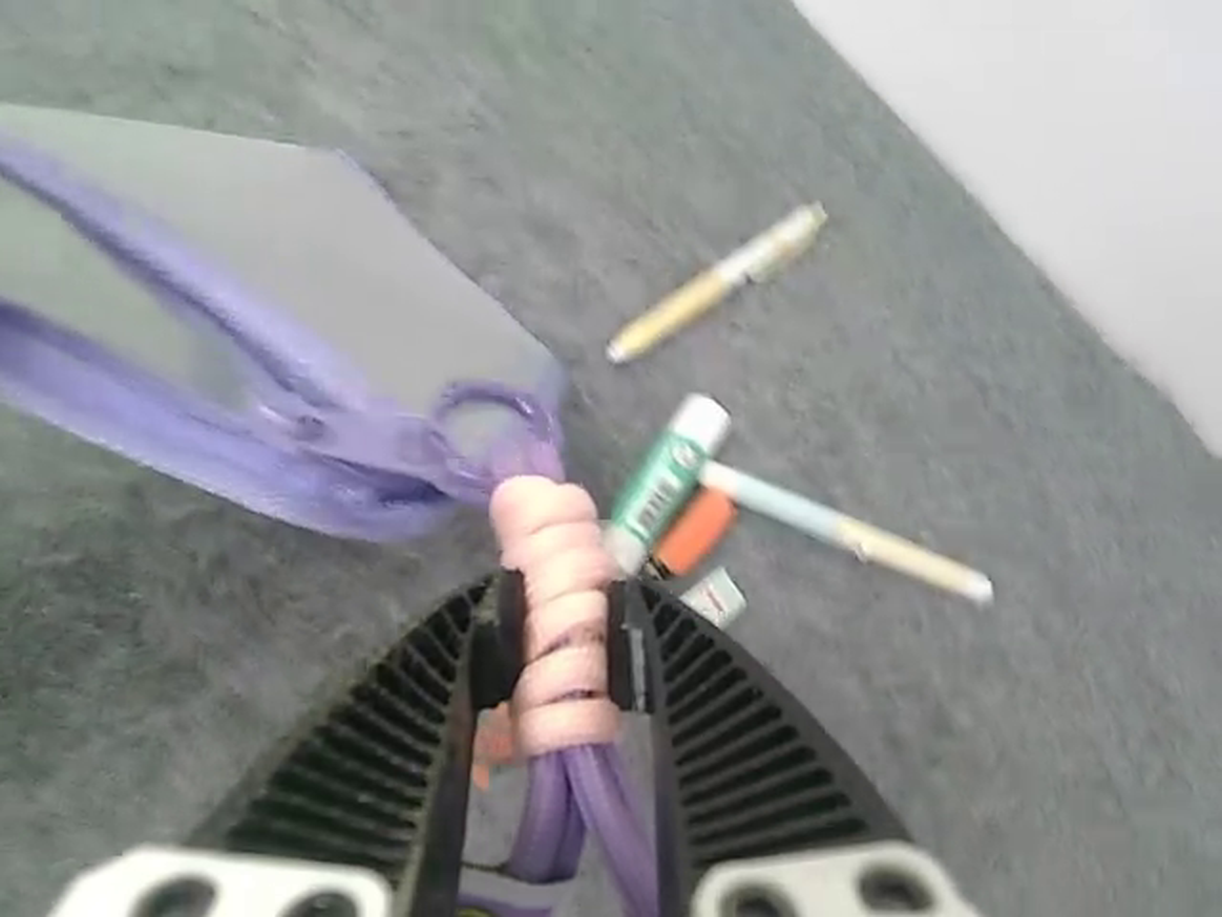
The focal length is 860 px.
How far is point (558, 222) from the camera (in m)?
0.37
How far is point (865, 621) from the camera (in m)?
0.35
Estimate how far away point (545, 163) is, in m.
0.38
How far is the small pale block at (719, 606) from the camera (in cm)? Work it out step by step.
True size ~ 1.9 cm
Edge pixels: (700, 581), (730, 621)
Size in the image = sqrt((730 - 700)**2 + (621 - 581)**2) = 50 px
Distance = focal length * true size / size in the image = 860 * 1.9 / 50 = 32.7 cm
